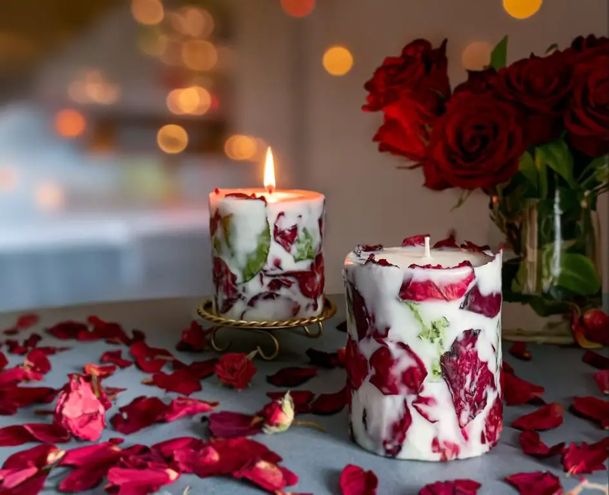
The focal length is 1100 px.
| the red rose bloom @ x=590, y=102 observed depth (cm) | 72.2 |
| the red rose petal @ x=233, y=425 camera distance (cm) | 64.6 |
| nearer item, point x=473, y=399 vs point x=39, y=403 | point x=473, y=399 |
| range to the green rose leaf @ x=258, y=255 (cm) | 74.9 |
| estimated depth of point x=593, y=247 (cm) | 77.8 |
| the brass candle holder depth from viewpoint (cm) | 74.1 |
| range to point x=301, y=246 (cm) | 75.7 |
